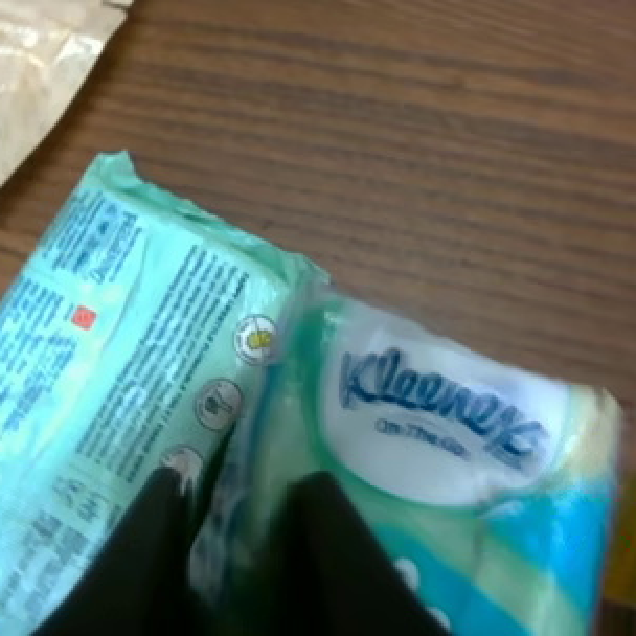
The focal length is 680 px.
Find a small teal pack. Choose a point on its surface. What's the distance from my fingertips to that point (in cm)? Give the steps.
Where the fingertips would meet: pixel (262, 506), depth ≈ 9.5 cm
Small teal pack: pixel (463, 446), depth ≈ 9.1 cm
Ahead = object depth - fingertip depth = 9.1 - 9.5 = -0.4 cm
Right of the fingertips ≈ 2.7 cm
Down from the fingertips ≈ -0.9 cm
Distance = sqrt(ahead^2 + right^2 + down^2) = sqrt((-0.4)^2 + 2.7^2 + (-0.9)^2) = 2.9 cm
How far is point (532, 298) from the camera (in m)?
0.21
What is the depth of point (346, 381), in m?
0.09
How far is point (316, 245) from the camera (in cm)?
21.5
